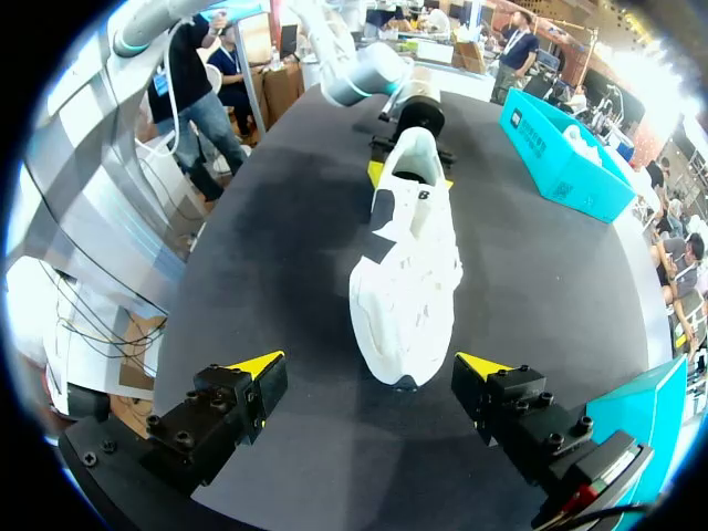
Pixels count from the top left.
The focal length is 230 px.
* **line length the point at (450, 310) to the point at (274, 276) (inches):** 8.6
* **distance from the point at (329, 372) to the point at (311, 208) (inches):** 9.3
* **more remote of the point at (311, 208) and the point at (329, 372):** point at (311, 208)
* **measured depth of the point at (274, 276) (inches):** 11.3
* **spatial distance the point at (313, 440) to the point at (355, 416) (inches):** 2.2
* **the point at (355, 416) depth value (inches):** 8.4
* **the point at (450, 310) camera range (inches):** 8.2
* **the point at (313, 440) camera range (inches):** 7.8
